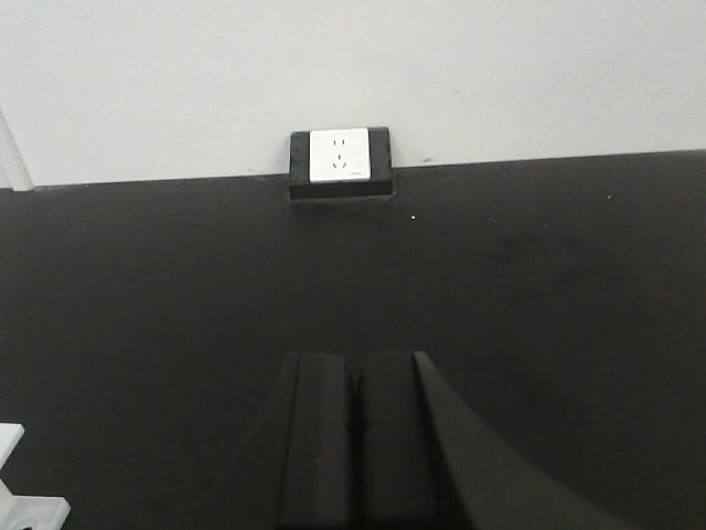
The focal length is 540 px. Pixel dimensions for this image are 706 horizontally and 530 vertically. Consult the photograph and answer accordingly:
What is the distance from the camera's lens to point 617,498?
38.4 cm

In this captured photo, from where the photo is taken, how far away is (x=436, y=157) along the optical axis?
832 mm

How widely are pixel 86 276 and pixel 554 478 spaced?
1.789 ft

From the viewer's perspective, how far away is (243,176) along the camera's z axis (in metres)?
0.850

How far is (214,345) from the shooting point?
0.541m

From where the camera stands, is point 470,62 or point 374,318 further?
point 470,62

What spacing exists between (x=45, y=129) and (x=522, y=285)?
71.1cm

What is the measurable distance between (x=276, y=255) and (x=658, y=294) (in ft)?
1.369

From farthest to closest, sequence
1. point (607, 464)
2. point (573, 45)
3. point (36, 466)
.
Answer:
point (573, 45) → point (36, 466) → point (607, 464)

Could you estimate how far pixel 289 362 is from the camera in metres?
0.110

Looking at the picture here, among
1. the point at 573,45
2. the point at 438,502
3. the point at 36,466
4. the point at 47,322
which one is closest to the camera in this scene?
the point at 438,502

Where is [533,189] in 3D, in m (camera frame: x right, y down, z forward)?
(0.247, -0.078, 0.752)

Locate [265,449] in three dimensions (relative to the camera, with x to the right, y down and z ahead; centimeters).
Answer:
(-1.4, 3.2, 8.5)

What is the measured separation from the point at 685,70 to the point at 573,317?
0.445 metres

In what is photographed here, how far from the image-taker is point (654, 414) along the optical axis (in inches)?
17.23

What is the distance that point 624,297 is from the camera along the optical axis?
0.555 metres

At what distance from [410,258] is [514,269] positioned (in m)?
0.116

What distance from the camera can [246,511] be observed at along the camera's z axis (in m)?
0.071

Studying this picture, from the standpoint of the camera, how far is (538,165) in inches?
31.90

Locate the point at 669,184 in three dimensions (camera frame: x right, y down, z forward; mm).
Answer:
(421, -81, 734)

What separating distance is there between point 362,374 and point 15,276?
691mm

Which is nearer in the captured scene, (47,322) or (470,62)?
(47,322)

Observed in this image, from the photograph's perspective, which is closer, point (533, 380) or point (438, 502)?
point (438, 502)
